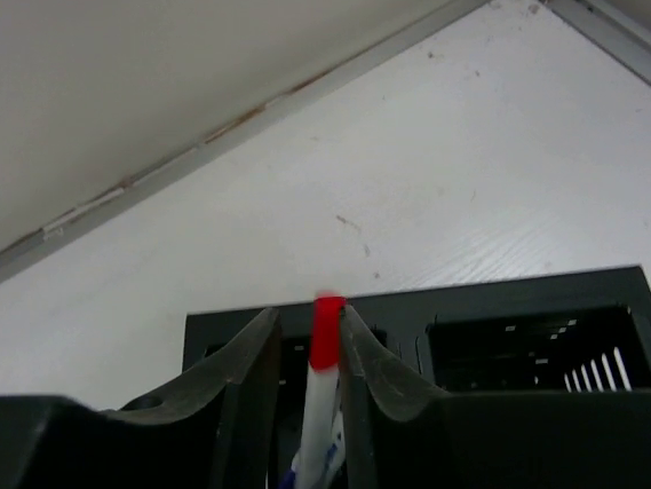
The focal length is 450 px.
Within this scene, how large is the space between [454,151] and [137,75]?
25.1 centimetres

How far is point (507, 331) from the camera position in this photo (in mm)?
185

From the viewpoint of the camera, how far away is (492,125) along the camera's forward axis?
369 millimetres

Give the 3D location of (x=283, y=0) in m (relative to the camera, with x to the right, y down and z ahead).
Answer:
(-0.033, -0.189, 0.355)

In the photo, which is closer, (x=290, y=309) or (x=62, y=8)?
(x=290, y=309)

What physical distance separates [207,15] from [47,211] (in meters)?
0.219

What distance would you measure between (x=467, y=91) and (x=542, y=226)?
0.446 feet

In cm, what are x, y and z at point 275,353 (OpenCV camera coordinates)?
(-1.5, 3.3, 13.5)

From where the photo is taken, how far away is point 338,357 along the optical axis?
0.149 meters

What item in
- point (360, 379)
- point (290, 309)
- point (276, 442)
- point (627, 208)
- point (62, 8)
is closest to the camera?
point (360, 379)

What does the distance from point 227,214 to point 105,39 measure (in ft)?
0.488

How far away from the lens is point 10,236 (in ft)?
1.294

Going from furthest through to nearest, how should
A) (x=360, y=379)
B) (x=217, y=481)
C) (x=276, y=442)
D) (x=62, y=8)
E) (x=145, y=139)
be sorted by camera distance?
(x=145, y=139), (x=62, y=8), (x=276, y=442), (x=360, y=379), (x=217, y=481)

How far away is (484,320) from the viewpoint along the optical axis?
0.569ft

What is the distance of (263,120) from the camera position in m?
0.416

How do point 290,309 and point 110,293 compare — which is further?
point 110,293

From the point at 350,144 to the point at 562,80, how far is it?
18.1cm

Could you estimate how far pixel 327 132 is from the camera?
39.3cm

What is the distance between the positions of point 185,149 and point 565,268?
33.5cm

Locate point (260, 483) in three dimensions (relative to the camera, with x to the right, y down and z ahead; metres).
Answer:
(-0.015, 0.057, 0.105)

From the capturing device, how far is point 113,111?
0.352m

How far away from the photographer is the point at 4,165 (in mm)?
338
